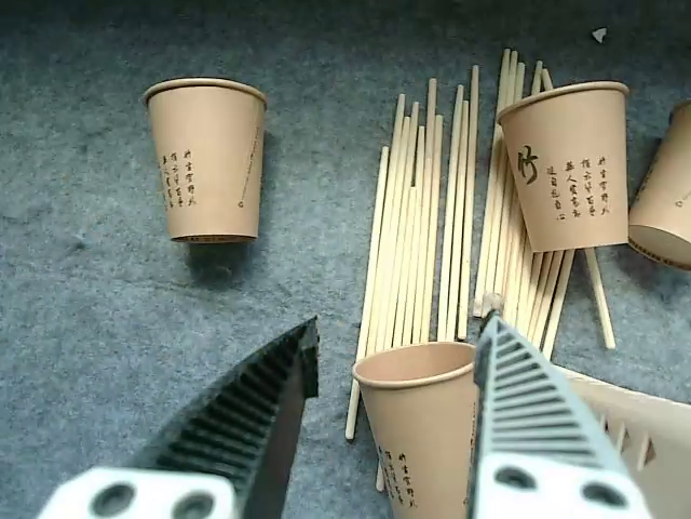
The real-world length of the overlapping cup @ (567, 162) comes to approximately 0.094 m.
The wooden chopsticks @ (415, 215) and the lone cup @ (211, 157) sit about 0.140 m from each other.
The distance between the lens and the overlapping cup @ (567, 162) is 0.291 m.
